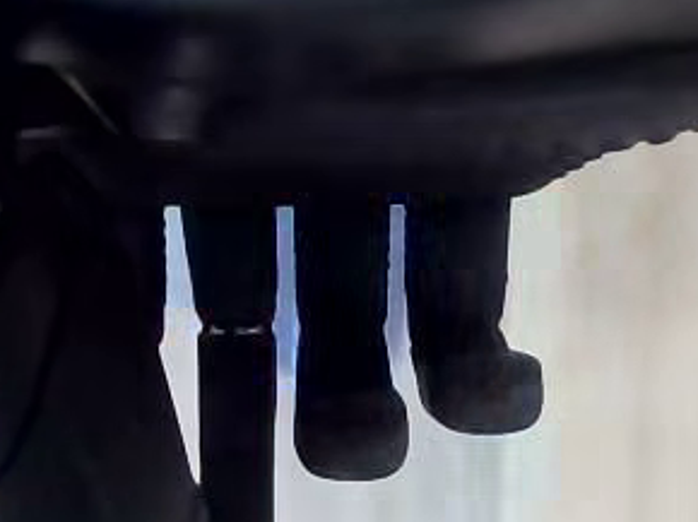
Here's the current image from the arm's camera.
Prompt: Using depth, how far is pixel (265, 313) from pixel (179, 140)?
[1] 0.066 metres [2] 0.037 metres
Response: [1] 0.066 metres

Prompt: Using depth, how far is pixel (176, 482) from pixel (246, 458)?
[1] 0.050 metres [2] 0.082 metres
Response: [1] 0.050 metres

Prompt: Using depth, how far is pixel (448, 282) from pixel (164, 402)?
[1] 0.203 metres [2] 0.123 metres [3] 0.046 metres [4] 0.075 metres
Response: [4] 0.075 metres

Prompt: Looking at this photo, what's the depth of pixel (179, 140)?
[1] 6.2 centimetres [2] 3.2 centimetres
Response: [1] 6.2 centimetres

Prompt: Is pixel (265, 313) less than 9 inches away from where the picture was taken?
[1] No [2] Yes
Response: [2] Yes

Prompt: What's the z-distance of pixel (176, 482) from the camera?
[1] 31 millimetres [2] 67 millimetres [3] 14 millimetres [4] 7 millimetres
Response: [2] 67 millimetres

